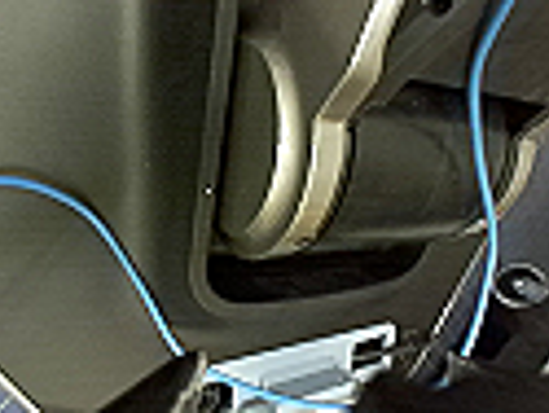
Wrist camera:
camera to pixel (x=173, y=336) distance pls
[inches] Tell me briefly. 9.4 inches or so.
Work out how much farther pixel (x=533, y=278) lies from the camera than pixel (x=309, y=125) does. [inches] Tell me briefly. 35.4 inches behind.
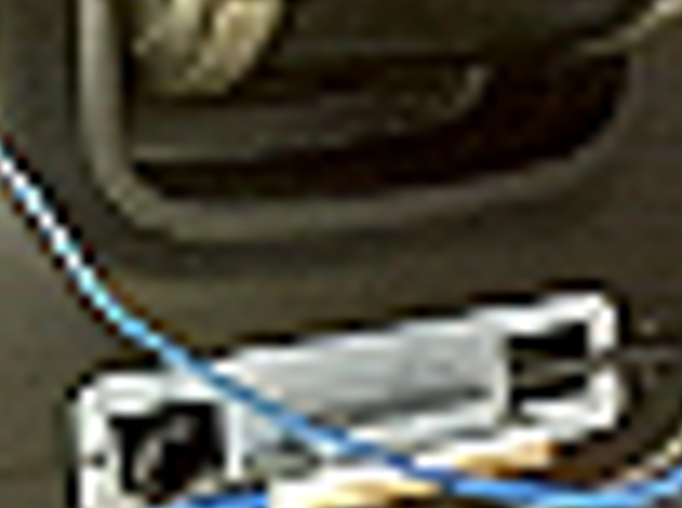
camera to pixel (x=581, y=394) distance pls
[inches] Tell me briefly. 19.4 inches or so.
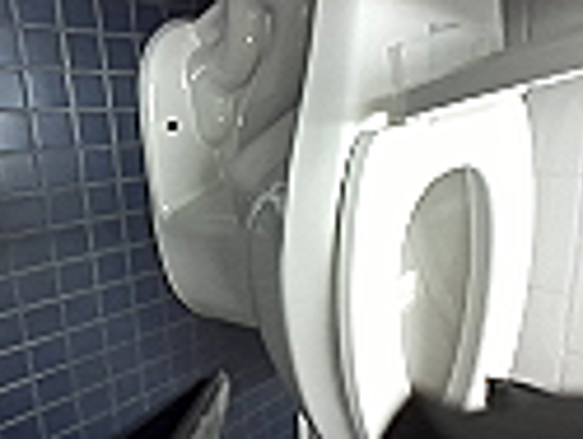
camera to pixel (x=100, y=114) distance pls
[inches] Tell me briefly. 22.4 inches or so.
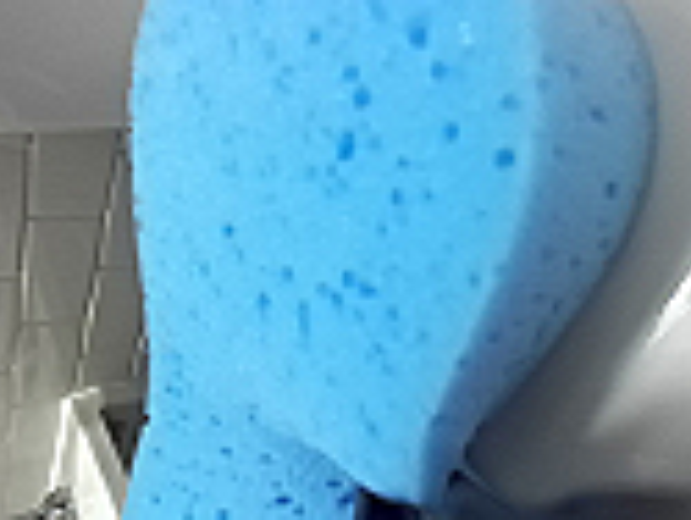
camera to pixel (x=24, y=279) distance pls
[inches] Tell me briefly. 20.6 inches or so.
